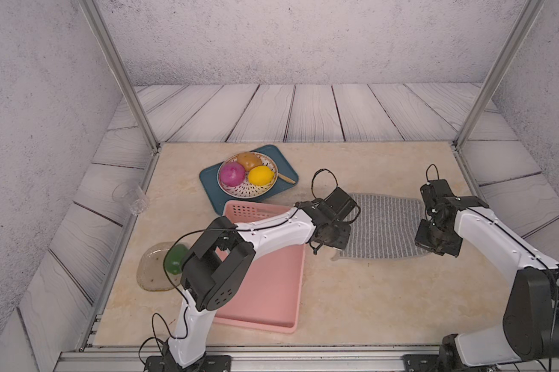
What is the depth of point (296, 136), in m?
1.258
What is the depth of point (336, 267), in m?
0.922
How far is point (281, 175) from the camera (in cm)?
113.3
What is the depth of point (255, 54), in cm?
100.0
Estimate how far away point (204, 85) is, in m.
1.084
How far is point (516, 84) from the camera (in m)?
0.971
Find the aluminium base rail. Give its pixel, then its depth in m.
(220, 370), 0.741 m
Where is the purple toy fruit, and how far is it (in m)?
(231, 173), 1.057 m
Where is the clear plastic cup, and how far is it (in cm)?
(130, 193), 104.8 cm
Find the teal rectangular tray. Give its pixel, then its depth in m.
(283, 166), 1.154 m
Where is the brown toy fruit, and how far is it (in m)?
(249, 160), 1.110 m
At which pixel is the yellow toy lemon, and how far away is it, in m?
(259, 175), 1.083 m
